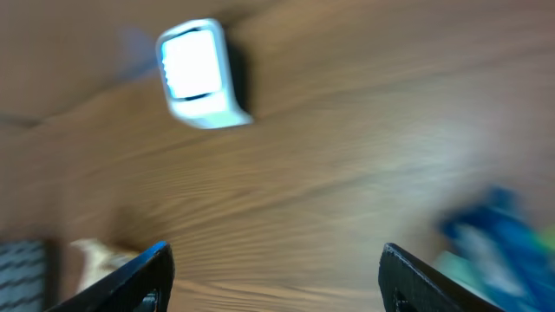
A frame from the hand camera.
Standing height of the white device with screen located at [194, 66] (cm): 8.9
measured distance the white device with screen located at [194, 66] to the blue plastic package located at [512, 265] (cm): 38.1
